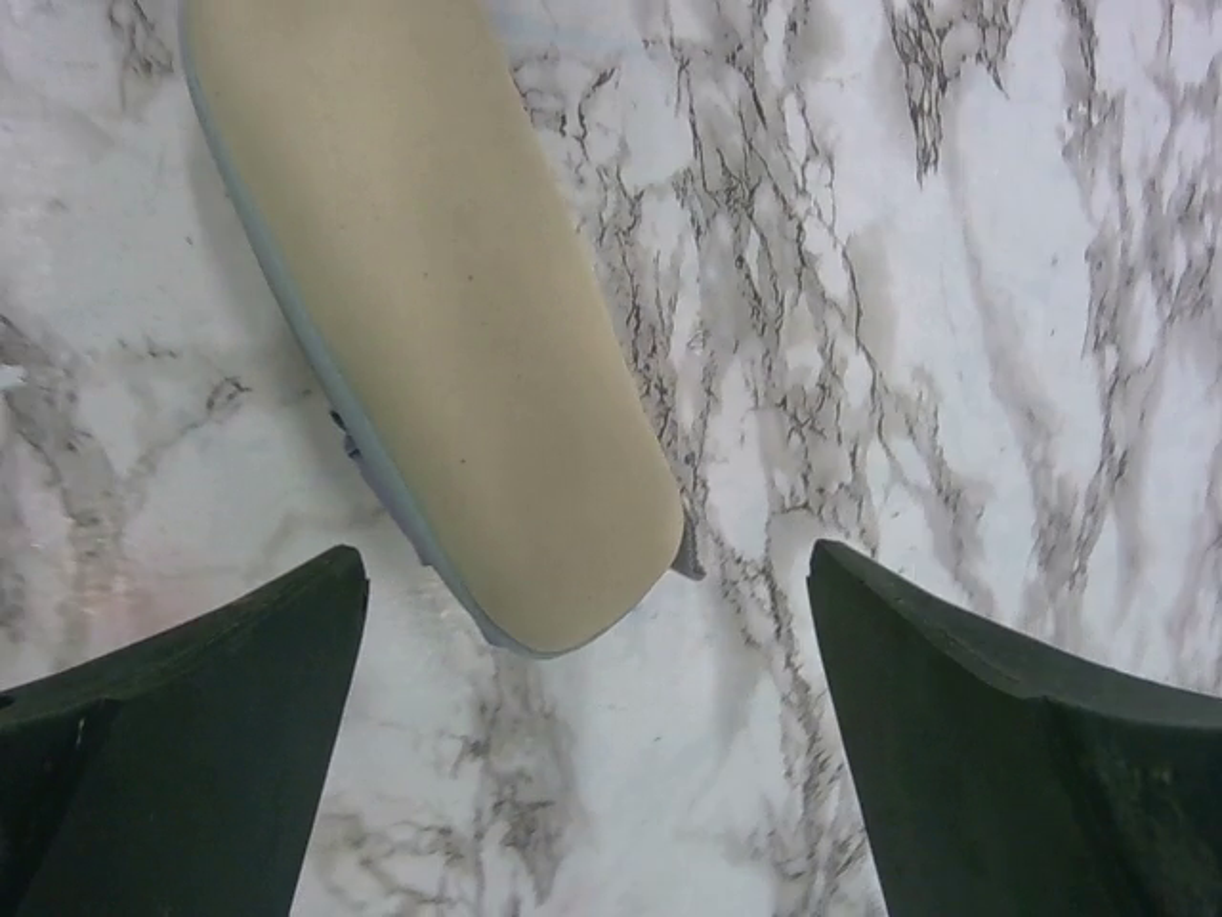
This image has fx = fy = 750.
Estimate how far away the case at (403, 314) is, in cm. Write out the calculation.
Real span ~ 7.0 cm
Edges: (307, 354), (579, 242)
Span in the image = sqrt((579 - 307)**2 + (354 - 242)**2) = 294 px
Depth = focal length * real span / span in the image = 750 * 7.0 / 294 = 17.9 cm
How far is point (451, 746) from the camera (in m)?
0.249
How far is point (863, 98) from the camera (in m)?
0.281
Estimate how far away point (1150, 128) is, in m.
0.339
